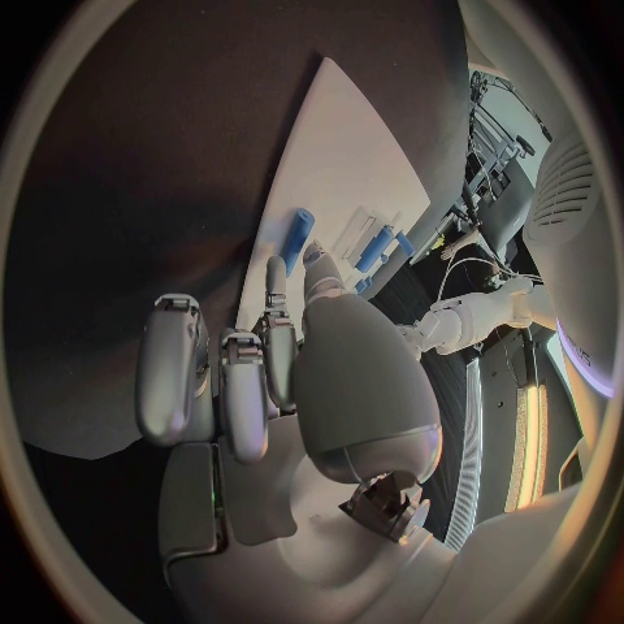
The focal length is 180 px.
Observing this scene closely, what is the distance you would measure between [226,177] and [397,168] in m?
0.17

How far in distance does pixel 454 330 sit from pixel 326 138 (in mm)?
431

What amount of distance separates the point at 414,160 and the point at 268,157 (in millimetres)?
182

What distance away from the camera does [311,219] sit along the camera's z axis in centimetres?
11.6

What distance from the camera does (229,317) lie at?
0.17m

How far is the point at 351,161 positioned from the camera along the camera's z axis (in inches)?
4.41

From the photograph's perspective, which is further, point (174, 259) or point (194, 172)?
point (174, 259)

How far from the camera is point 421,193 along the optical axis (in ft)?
0.78

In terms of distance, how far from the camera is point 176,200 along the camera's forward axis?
64mm

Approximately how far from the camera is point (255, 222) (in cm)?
10.9

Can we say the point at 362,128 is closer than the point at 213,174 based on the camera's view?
No

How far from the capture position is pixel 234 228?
0.10 m

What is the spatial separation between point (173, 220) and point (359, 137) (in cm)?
12.5

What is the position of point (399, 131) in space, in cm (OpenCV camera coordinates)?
(8.2, -12.8, 11.1)

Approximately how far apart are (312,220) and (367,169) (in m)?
0.07

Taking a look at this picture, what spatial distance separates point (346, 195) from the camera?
140 mm

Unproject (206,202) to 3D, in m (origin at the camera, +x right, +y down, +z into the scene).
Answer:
(-0.053, -0.046, 0.076)

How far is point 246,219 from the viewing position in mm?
102

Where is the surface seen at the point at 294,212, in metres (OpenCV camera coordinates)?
(-0.010, -0.058, 0.120)

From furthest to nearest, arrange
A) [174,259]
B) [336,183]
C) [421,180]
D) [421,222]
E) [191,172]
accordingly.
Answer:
[421,222] → [421,180] → [336,183] → [174,259] → [191,172]

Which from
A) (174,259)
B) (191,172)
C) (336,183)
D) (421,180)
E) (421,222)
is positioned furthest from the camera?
(421,222)

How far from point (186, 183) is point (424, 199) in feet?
1.23

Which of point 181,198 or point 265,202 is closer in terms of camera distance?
point 181,198
